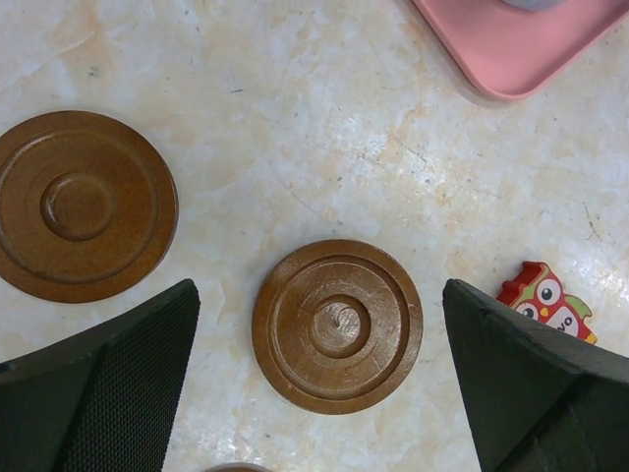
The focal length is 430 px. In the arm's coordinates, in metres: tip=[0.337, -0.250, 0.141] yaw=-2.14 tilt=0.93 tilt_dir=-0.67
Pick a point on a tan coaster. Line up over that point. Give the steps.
Tan coaster: pixel (75, 196)
Going straight down, the gripper lands at: (296, 277)
Error right in the picture ≈ -0.129 m
Error up in the picture ≈ 0.047 m
Picture right, in the arm's axes = (cos(yaw), sin(yaw)) = (cos(-2.14), sin(-2.14)) = (-0.539, -0.842)
Picture up, in the arm's axes = (-sin(yaw), cos(yaw)) = (0.842, -0.539)
Move = error right × picture right + error up × picture up = -0.129 × (-0.539, -0.842) + 0.047 × (0.842, -0.539) = (0.109, 0.083) m
Target = tip + move = (0.337, -0.250) + (0.109, 0.083) = (0.446, -0.167) m
Distance to move = √(0.109² + 0.083²) = 0.137 m
Already lined up (within 0.02 m)? 0.137 ≥ 0.02, so no
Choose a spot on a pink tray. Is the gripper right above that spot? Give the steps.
Pink tray: pixel (511, 44)
Going straight down, the gripper lands at: (296, 277)
Error right in the picture ≈ 0.152 m
Error up in the picture ≈ 0.164 m
Picture right, in the arm's axes = (cos(yaw), sin(yaw)) = (cos(-2.14), sin(-2.14)) = (-0.539, -0.842)
Picture up, in the arm's axes = (-sin(yaw), cos(yaw)) = (0.842, -0.539)
Move = error right × picture right + error up × picture up = 0.152 × (-0.539, -0.842) + 0.164 × (0.842, -0.539) = (0.056, -0.216) m
Target = tip + move = (0.337, -0.250) + (0.056, -0.216) = (0.393, -0.466) m
Distance to move = √(0.056² + (-0.216)²) = 0.223 m
Lined up (within 0.02 m)? 0.223 ≥ 0.02, so no
